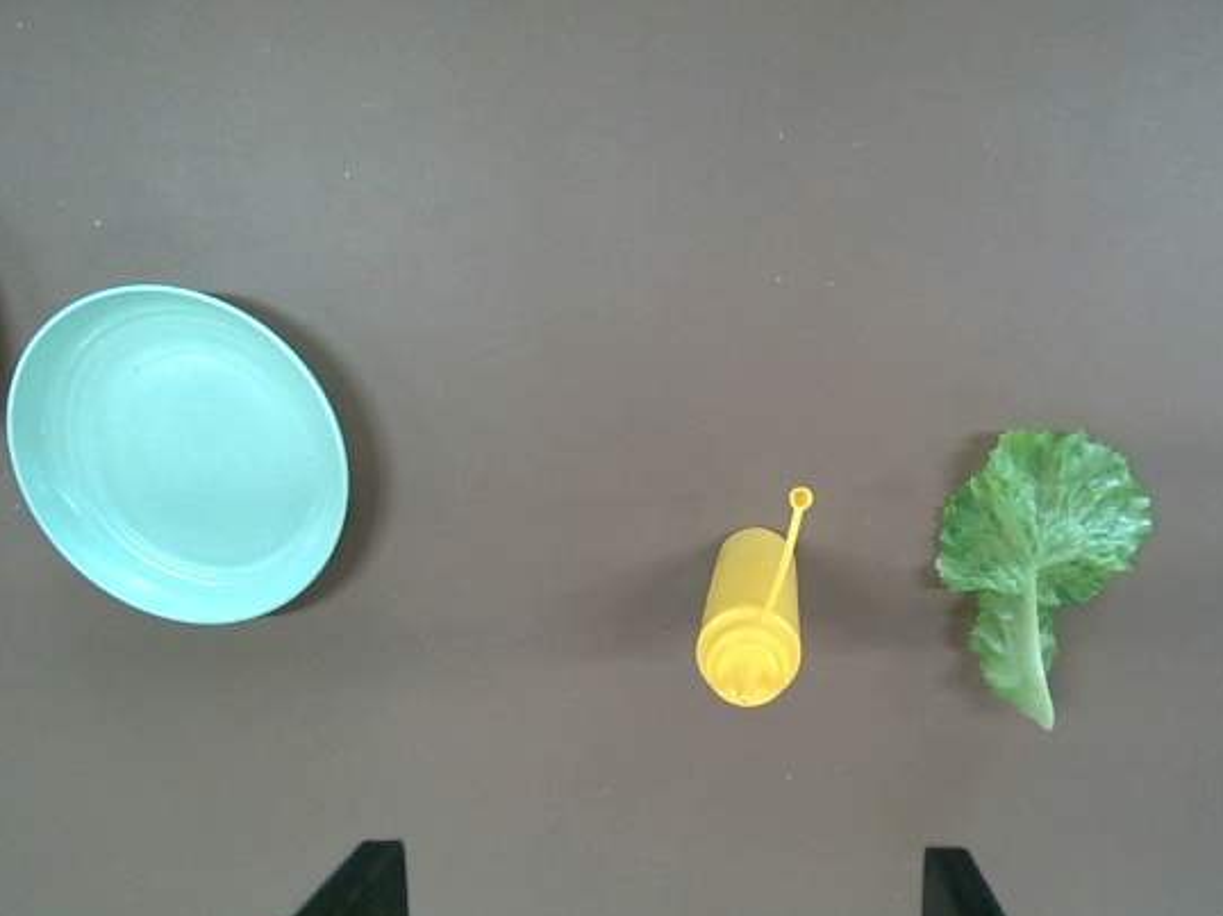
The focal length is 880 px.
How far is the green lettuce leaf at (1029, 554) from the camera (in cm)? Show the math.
Actual size ≈ 14.2 cm
Opposite edges: (979, 657), (1088, 437)
Apparent size = sqrt((1088 - 979)^2 + (657 - 437)^2) = 246 px
Distance from the camera = focal length * actual size / apparent size = 880 * 14.2 / 246 = 50.8 cm
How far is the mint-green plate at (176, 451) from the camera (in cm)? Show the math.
Actual size ≈ 20.0 cm
Opposite edges: (47, 322), (308, 583)
Apparent size = sqrt((308 - 47)^2 + (583 - 322)^2) = 369 px
Distance from the camera = focal length * actual size / apparent size = 880 * 20.0 / 369 = 47.7 cm
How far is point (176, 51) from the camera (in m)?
0.468
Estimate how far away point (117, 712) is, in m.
0.585
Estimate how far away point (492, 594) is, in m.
0.548
